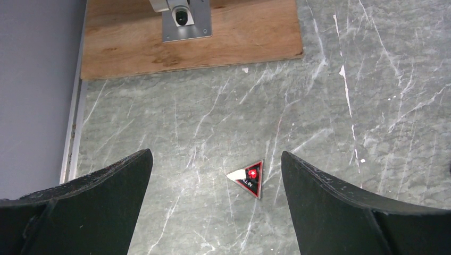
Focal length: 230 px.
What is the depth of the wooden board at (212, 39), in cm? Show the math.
True size ≈ 43.9 cm
Edge pixels: (84, 39), (300, 39)
Size in pixels = 300 − 84 = 216 px
Depth = focal length × true size / size in pixels = 230 × 43.9 / 216 = 46.7 cm
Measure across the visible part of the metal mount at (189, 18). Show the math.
True size ≈ 9.9 cm
Edge pixels: (162, 20), (210, 18)
Size in pixels = √((210 − 162)² + (20 − 18)²) = 48 px
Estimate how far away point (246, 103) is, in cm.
42.3
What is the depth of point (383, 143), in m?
0.38
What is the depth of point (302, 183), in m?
0.11
